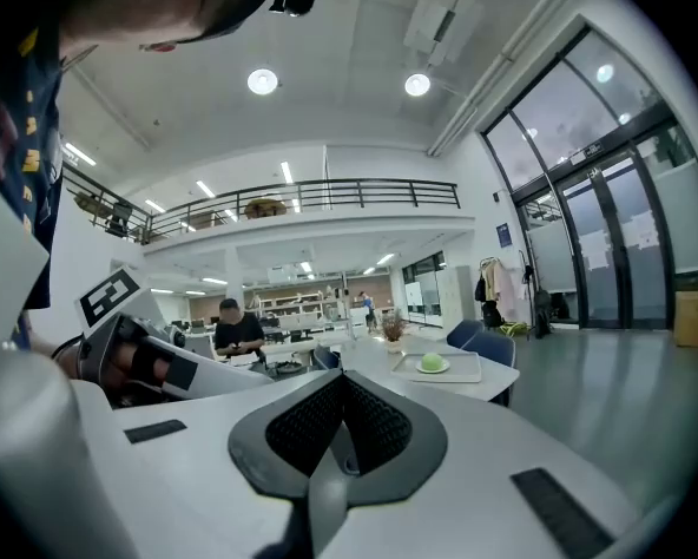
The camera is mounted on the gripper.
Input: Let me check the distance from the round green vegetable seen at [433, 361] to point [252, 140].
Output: 16.5 feet
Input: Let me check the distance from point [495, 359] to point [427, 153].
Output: 17.5 feet
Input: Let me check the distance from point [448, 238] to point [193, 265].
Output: 23.1 feet
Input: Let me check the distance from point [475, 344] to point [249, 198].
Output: 13.9 feet
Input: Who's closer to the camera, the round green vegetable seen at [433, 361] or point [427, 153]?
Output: The round green vegetable seen at [433, 361] is closer.
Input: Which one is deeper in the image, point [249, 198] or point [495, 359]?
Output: Point [249, 198] is deeper.
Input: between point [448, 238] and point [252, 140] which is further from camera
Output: Point [448, 238], I'd say.
